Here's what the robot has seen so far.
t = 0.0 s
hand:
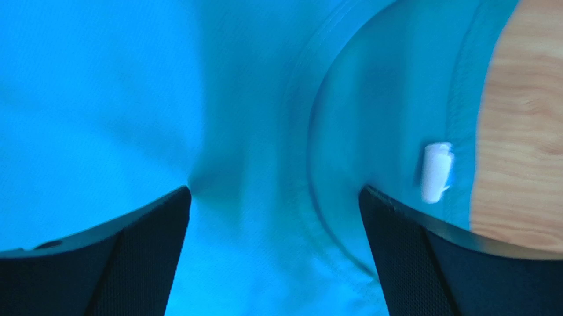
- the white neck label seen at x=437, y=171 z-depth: 14cm
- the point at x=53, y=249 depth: 7cm
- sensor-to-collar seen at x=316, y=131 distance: 14cm
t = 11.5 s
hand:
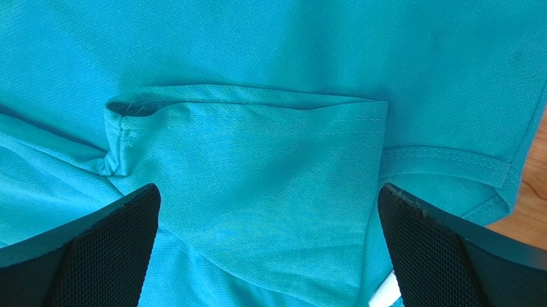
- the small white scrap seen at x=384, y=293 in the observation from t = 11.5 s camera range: 22cm
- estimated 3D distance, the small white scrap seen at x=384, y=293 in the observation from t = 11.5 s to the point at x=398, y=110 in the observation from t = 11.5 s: 11cm
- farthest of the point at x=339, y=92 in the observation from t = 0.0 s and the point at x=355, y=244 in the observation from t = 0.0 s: the point at x=355, y=244 in the observation from t = 0.0 s
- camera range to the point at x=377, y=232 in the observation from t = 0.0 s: 13cm
